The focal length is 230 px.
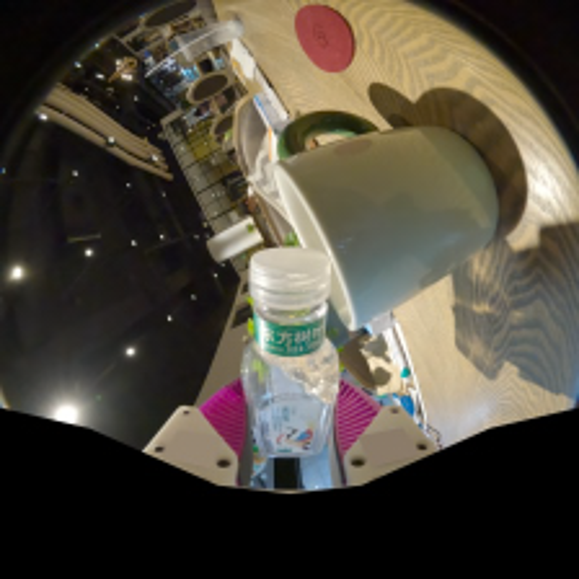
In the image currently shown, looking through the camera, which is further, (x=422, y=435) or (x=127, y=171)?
(x=127, y=171)

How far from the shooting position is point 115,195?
2.824 metres

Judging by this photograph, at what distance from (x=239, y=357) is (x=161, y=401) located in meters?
1.260

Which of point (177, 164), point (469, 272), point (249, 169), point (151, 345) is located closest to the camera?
point (469, 272)

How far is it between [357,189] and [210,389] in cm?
272.4

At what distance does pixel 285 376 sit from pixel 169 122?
7.470 m

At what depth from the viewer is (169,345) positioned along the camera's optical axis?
3079 millimetres

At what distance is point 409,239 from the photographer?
74 millimetres

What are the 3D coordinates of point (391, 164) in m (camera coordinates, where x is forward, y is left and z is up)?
(0.072, -0.040, 0.049)

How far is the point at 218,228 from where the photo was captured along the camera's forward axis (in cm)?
606.6

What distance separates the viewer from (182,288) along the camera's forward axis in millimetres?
4163

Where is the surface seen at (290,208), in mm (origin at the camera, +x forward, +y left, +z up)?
(137, -1, 51)

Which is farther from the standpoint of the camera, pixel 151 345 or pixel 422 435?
pixel 151 345

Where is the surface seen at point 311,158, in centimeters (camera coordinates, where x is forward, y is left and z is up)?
(7.9, -0.9, 5.2)

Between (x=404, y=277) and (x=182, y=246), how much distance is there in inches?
216.22

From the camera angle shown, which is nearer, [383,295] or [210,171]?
[383,295]

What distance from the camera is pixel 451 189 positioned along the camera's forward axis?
7.0 centimetres

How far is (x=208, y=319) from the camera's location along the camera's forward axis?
4.511 m

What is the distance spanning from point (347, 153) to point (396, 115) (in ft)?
0.277

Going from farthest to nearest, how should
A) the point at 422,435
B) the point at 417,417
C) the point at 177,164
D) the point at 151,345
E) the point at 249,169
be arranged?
the point at 177,164 > the point at 151,345 > the point at 249,169 > the point at 417,417 > the point at 422,435

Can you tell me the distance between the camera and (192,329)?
3891mm

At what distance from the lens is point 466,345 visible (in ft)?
0.482

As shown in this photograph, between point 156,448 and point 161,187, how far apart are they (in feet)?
20.464
